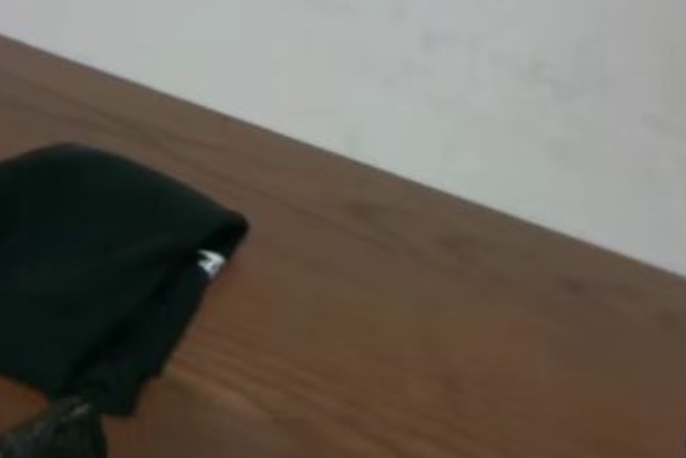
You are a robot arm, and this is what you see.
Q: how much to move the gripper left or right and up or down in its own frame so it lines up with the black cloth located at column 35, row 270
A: 18.3 cm to the left; 9.3 cm down.
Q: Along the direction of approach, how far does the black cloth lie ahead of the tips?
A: 19.5 cm.
